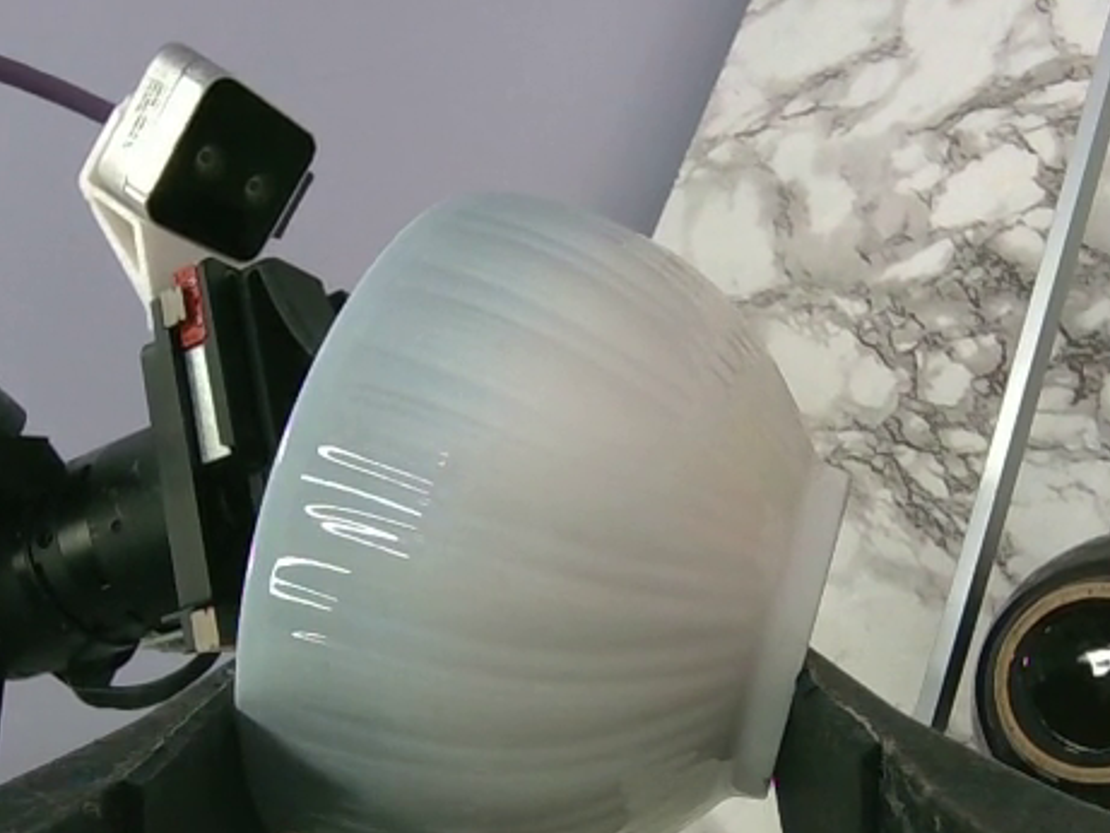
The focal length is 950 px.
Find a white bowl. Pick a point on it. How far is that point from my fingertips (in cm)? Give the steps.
Where the fingertips would meet: at (538, 668), depth ≈ 14.9 cm
White bowl: at (550, 523), depth ≈ 11.0 cm
Ahead = object depth - fingertip depth = 11.0 - 14.9 = -3.9 cm
Right of the fingertips ≈ 0.3 cm
Down from the fingertips ≈ -2.2 cm
Distance = √(ahead² + right² + down²) = √((-3.9)² + 0.3² + (-2.2)²) = 4.5 cm
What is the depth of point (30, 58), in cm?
51.1
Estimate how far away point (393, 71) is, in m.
0.599
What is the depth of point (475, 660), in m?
0.108
